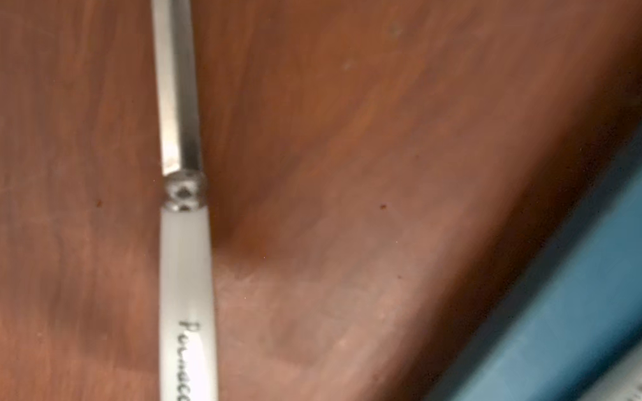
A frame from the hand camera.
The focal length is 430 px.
In this image, the depth of pixel x=261, y=395 is roughly 4 in.
The camera is separated from pixel x=626, y=276 by 4 in.
Judging by eye, pixel x=347, y=201 is 4 in from the camera.
The distance between the lens and pixel x=611, y=238 is 4 in.
